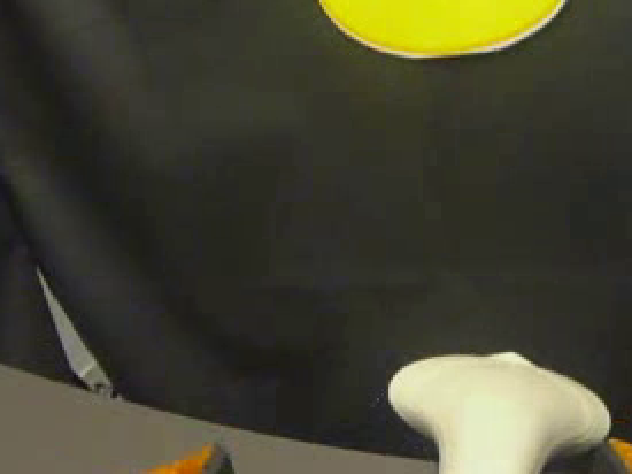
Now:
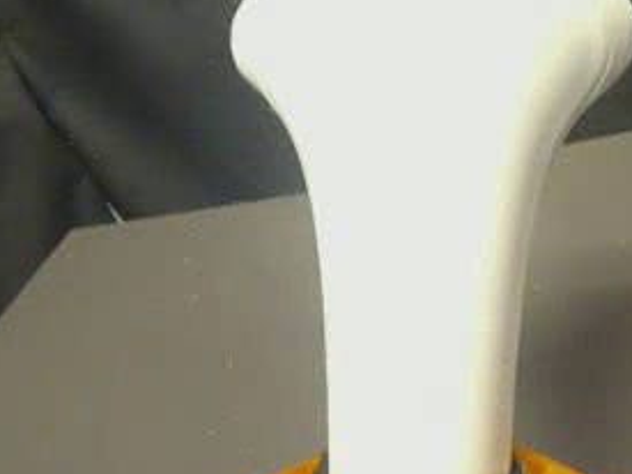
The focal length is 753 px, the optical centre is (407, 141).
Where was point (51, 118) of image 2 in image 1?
[0, 175]
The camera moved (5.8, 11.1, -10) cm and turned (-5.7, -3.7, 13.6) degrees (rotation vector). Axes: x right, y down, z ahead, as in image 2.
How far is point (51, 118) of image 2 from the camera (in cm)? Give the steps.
Match in image 1: (0, 175)
Lens distortion: too large to triangulate
Depth by eye ~ 97.7 cm
